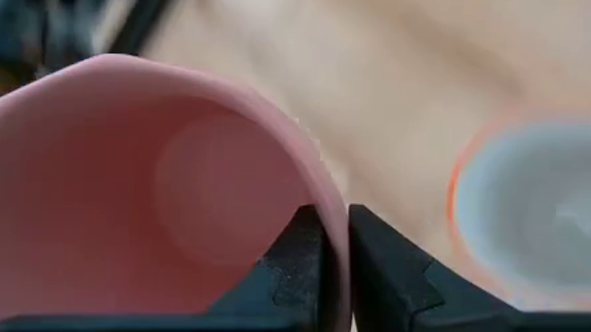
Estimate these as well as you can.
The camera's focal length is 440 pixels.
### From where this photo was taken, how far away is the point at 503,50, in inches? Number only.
12.2

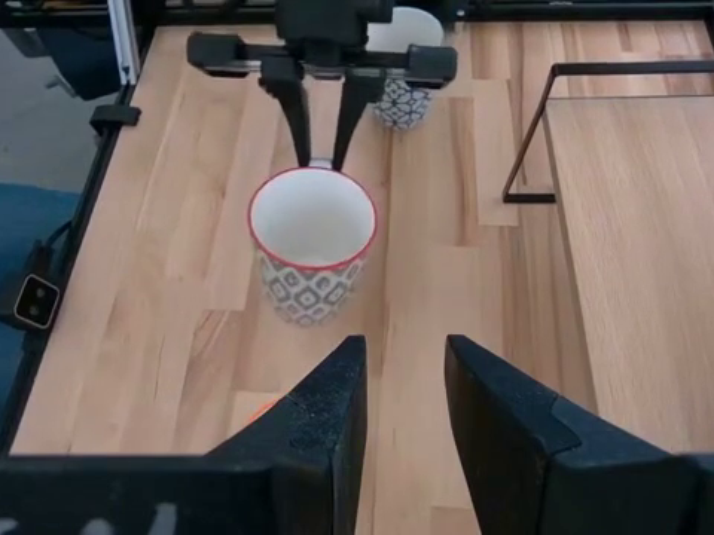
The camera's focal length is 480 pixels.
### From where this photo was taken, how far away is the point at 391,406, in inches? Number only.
17.0

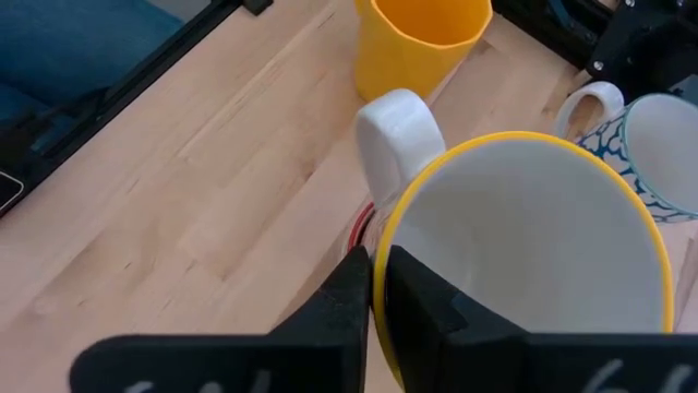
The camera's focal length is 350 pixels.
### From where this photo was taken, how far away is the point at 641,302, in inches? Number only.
4.2

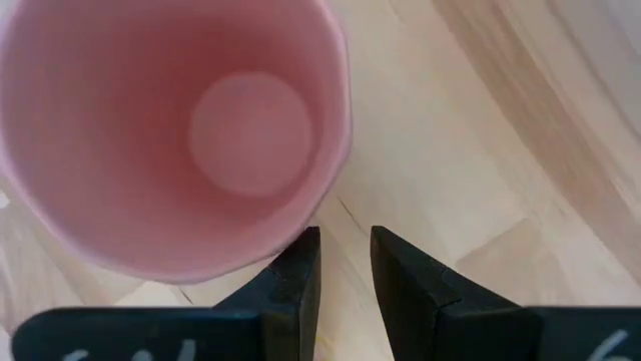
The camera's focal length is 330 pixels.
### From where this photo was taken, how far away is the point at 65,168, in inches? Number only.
3.4

